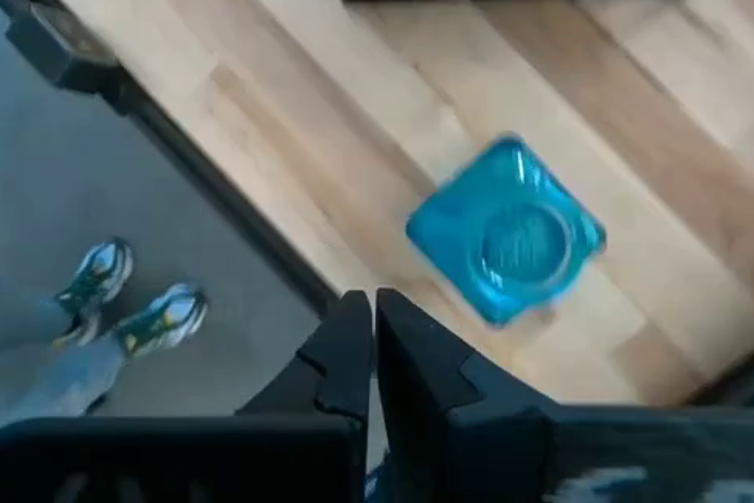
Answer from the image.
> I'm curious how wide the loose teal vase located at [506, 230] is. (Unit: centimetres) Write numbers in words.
seven centimetres
